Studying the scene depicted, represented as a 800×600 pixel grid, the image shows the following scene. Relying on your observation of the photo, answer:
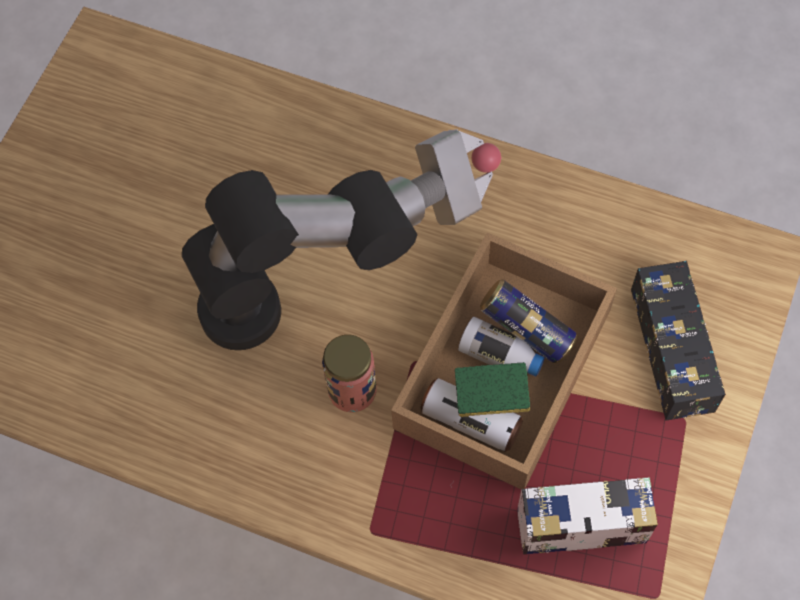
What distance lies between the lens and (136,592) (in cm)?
241.1

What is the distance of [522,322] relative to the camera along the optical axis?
1.75m

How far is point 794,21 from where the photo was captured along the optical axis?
2927mm

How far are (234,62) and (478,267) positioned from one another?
1.815ft

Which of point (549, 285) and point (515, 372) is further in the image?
point (549, 285)

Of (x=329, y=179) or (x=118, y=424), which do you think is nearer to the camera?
(x=118, y=424)

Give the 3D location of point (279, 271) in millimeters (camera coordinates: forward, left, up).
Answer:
(1891, 178, 42)

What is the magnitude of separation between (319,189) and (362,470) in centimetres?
45.0

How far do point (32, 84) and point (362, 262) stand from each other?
4.996 ft

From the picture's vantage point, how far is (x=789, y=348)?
8.493ft

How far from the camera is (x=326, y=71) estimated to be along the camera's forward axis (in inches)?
114.14

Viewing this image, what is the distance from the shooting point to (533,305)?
1754mm

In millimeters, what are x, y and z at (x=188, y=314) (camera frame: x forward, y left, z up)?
(1865, 308, -21)

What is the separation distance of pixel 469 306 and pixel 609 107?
1.14m

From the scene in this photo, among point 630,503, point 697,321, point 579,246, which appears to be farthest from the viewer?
point 579,246

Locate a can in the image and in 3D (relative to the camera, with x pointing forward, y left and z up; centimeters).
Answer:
[474,426], at (173.1, -10.1, -17.1)

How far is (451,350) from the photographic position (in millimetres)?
1827

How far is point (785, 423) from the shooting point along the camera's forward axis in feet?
8.27
